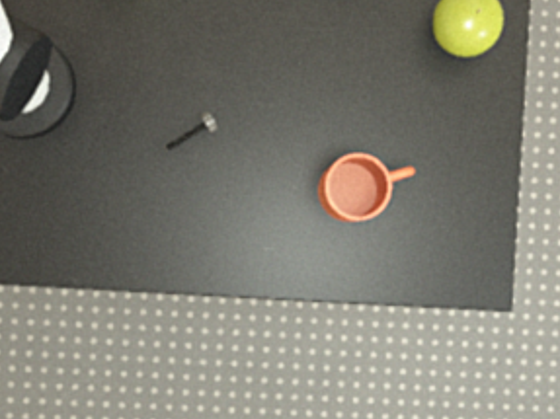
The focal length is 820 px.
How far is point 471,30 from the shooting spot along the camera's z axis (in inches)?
36.71

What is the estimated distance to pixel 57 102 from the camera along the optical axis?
934 mm

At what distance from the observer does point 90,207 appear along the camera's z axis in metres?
0.966

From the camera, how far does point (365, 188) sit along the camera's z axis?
0.984m

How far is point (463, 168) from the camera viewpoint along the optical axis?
0.997 m

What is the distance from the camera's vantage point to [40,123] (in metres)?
0.932

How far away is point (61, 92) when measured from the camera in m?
0.935
